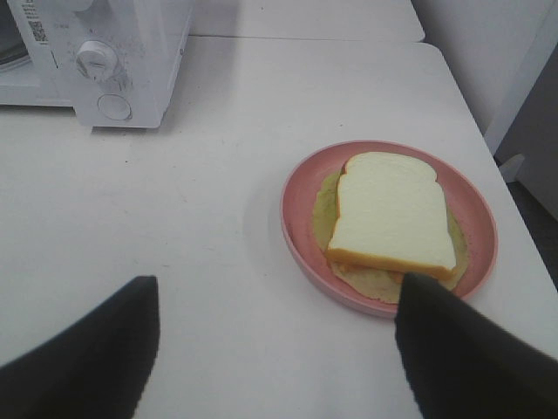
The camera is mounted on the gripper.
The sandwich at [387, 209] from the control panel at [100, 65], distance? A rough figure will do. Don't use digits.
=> three hundred thirteen millimetres
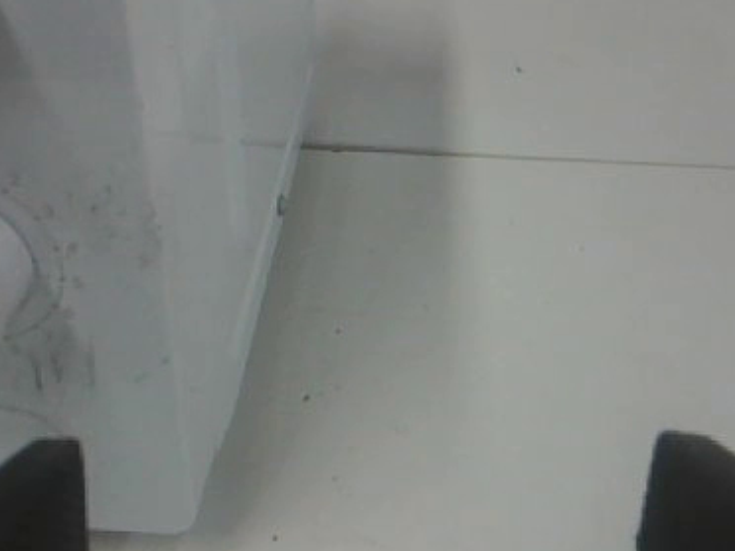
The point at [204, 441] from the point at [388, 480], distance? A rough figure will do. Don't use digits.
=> sixty-seven millimetres
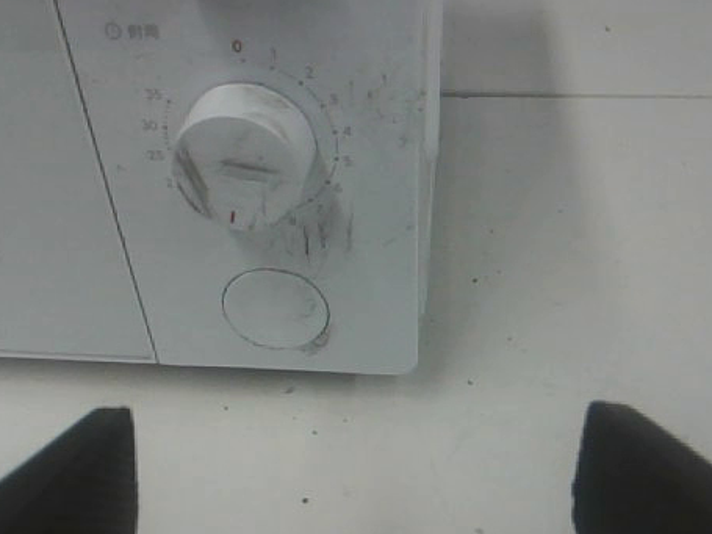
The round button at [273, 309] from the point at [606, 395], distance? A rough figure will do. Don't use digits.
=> one hundred twenty-five millimetres
